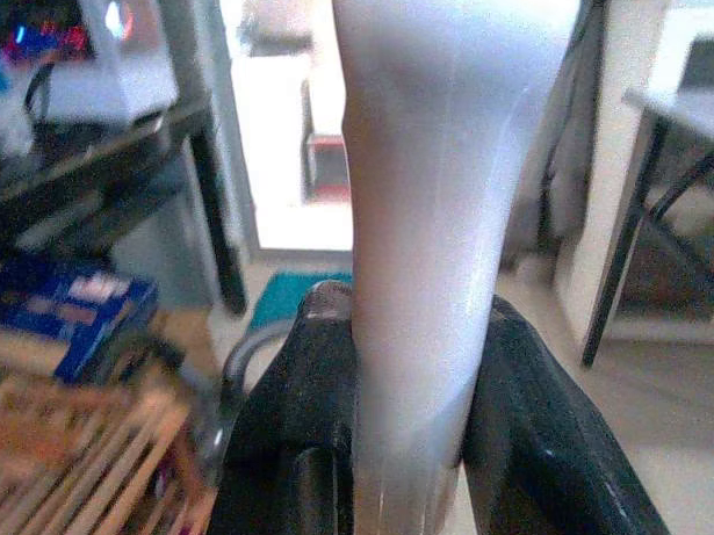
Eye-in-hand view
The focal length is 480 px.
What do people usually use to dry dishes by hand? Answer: A dish towel
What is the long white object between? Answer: It is between the two black fingers of the gripper.
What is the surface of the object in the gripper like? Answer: It looks smooth and plain, with a slight shine.
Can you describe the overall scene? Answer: A gripper is holding an object up close in an indoor room, and the picture is blurry. Furniture and stored items line the sides of the room. Bright light comes through an opening at the back.
Out of the surface at x=618, y=233 and the point at pixel x=438, y=217, which is closer in? Answer: point at pixel x=438, y=217
